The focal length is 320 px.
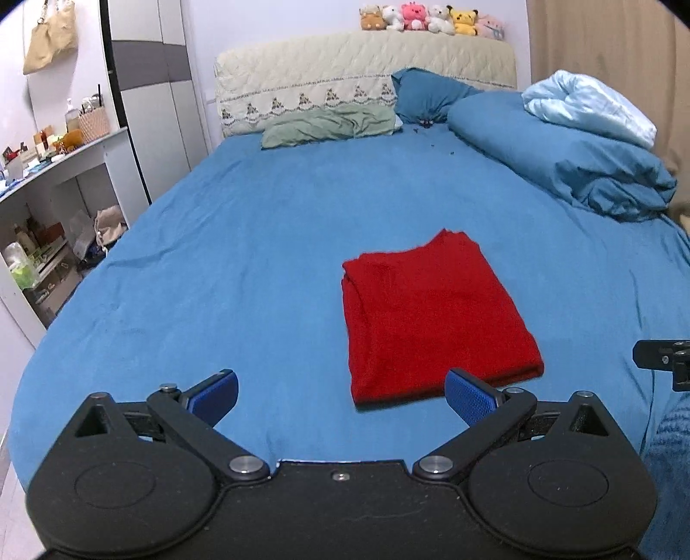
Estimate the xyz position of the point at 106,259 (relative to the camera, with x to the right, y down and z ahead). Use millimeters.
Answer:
(-544, -102, 590)

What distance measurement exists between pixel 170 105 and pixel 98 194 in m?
0.68

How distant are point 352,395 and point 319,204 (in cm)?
51.8

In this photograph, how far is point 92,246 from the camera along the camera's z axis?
99.2 centimetres

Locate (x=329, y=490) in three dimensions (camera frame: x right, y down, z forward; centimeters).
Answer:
(-0.2, 3.6, 5.5)

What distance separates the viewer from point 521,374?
1.005 ft

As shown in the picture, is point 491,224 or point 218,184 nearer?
point 491,224

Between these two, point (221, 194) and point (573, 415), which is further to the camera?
point (221, 194)

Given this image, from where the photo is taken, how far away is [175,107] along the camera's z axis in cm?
135.9

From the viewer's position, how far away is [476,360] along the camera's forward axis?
0.32 meters

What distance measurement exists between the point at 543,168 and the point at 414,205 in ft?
1.22

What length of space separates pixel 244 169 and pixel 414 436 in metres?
1.08

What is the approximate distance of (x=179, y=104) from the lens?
4.567 ft

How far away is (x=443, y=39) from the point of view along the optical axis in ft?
4.20

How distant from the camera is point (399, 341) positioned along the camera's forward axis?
36.1 centimetres

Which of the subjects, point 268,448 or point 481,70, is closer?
point 268,448

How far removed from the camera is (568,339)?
1.085 feet

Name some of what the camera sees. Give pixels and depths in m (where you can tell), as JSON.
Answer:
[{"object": "green pillow", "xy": [328, 125], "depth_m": 1.267}, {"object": "red garment", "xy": [436, 319], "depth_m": 0.381}, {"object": "light blue blanket", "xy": [591, 104]}, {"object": "heaped blue duvet", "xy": [574, 160], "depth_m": 0.567}, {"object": "blue bed sheet", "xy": [242, 259], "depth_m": 0.560}, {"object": "blue pillow", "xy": [427, 95], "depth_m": 1.344}]
